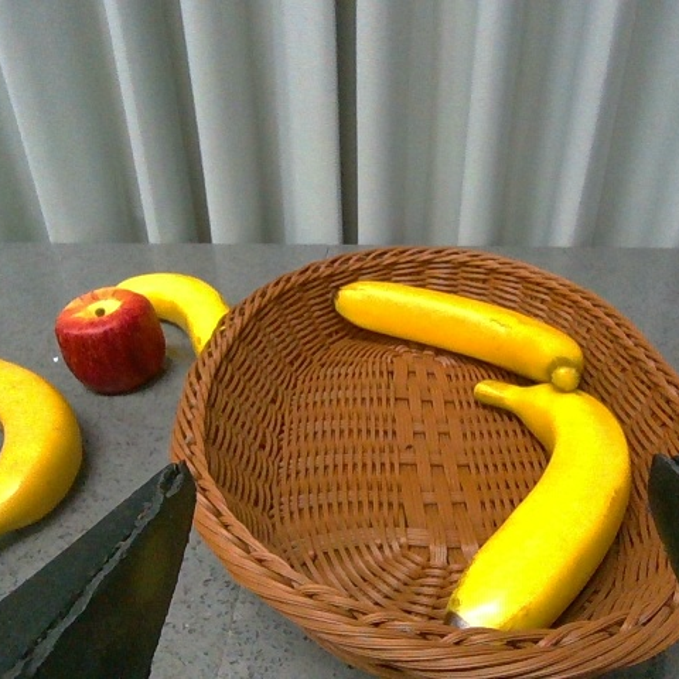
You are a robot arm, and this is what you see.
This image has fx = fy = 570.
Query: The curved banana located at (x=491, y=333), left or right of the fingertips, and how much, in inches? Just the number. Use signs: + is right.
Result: 3.1
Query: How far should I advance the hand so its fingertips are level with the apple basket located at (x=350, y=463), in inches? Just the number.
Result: 6.5
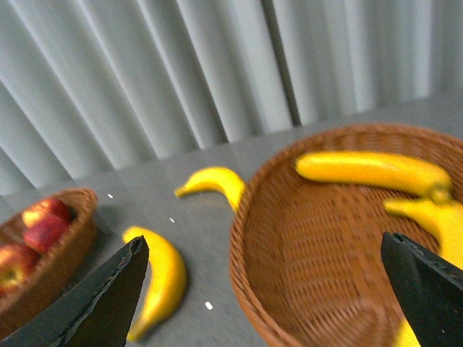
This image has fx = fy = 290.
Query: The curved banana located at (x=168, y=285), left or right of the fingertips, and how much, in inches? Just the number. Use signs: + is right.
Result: -3.1
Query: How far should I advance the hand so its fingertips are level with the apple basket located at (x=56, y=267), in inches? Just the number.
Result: 7.1
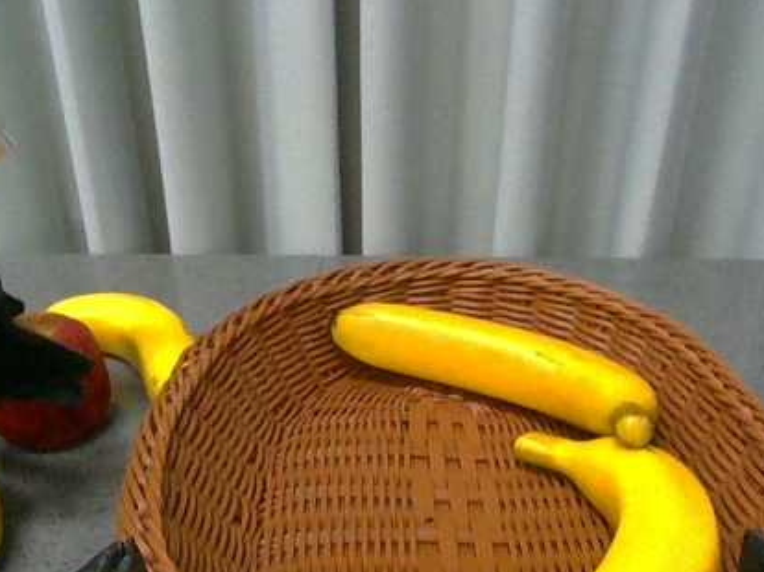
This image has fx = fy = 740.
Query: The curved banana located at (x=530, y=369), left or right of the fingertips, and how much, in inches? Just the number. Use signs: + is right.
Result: 3.0
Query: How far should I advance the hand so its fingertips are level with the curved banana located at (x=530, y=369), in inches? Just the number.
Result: 10.0
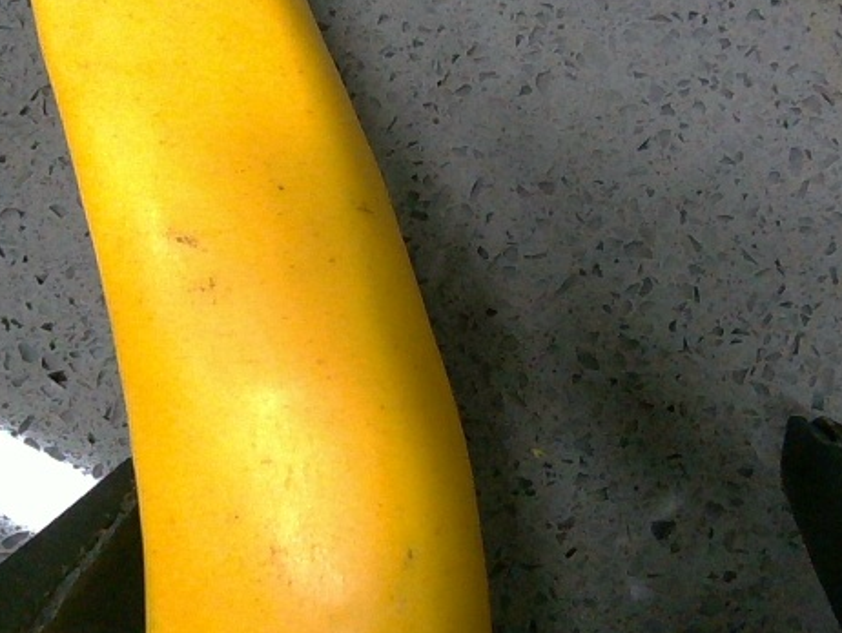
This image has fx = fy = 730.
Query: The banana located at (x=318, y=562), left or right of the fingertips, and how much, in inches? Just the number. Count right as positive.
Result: -0.6
